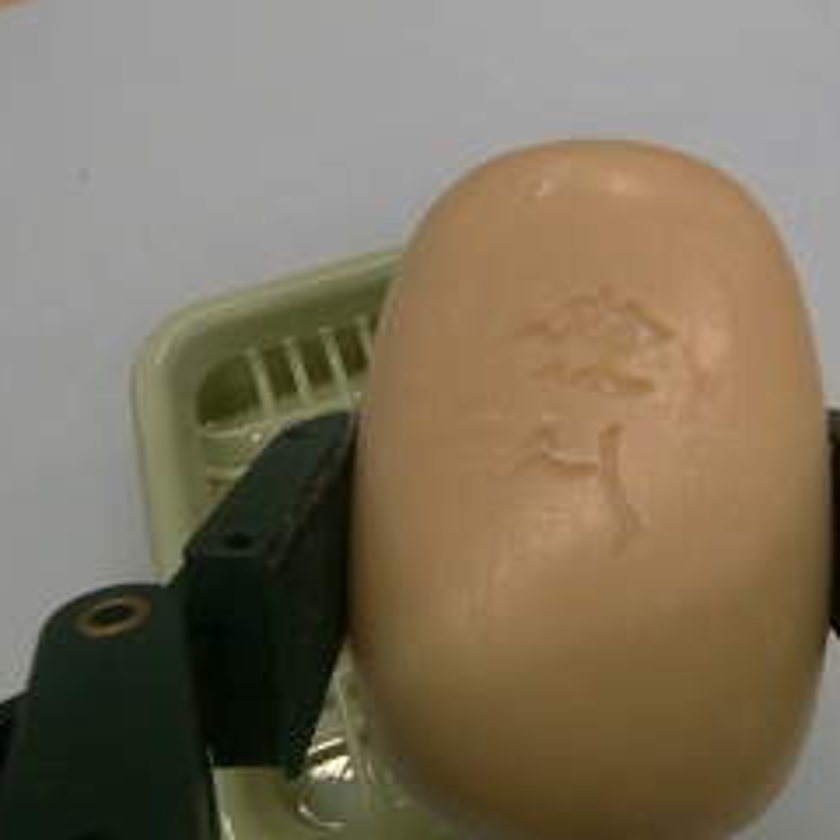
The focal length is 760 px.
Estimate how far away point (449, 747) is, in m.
0.074
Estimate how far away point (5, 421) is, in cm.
19.1
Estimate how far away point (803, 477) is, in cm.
8.1
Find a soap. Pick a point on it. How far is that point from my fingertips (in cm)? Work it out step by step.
Where the fingertips would meet: pixel (565, 470), depth ≈ 11.4 cm
Soap: pixel (589, 593), depth ≈ 7.2 cm
Forward = object depth − fingertip depth = 7.2 − 11.4 = -4.2 cm
Right of the fingertips ≈ -0.1 cm
Down from the fingertips ≈ 0.9 cm
Distance = √(forward² + right² + down²) = √((-4.2)² + (-0.1)² + 0.9²) = 4.3 cm
